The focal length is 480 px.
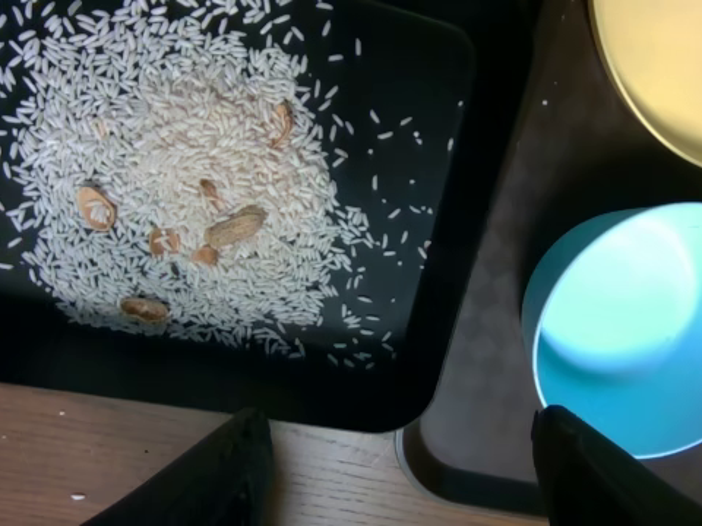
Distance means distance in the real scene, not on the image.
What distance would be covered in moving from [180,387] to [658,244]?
0.765 ft

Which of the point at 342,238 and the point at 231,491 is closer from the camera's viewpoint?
the point at 231,491

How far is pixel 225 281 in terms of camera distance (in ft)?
0.74

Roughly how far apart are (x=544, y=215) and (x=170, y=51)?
0.588 feet

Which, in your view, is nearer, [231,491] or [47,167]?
[231,491]

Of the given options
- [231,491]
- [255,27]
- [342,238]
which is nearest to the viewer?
[231,491]

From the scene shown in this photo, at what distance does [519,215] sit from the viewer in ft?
0.73

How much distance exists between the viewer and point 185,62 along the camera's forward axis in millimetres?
200

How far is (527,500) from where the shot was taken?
0.26 metres

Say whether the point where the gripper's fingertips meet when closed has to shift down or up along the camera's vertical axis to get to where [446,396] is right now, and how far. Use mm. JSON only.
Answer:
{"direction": "down", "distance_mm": 37}

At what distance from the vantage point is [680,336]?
0.765 ft

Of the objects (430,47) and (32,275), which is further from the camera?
(32,275)

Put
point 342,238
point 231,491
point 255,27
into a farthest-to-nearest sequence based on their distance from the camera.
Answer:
point 342,238 → point 255,27 → point 231,491

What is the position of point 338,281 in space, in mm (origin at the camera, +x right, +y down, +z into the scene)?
(-5, 9, 228)

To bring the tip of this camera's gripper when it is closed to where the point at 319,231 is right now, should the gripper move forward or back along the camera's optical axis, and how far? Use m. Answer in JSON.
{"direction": "forward", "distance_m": 0.126}

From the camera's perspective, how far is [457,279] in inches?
8.00

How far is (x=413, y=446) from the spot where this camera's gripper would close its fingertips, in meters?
0.17

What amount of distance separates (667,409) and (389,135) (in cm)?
19.1

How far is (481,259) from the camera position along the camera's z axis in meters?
0.23

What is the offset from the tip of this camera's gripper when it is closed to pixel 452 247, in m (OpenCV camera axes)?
(0.038, -0.041, 0.118)

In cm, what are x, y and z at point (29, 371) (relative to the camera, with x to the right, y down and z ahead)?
(-12.7, 4.4, 20.2)

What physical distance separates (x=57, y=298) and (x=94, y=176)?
60mm

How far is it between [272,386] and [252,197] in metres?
0.09

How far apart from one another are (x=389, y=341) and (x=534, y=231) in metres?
0.09

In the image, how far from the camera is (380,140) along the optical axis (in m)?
0.21

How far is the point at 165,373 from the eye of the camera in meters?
0.22

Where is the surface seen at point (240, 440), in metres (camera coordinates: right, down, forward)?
(-0.019, 0.032, 0.087)
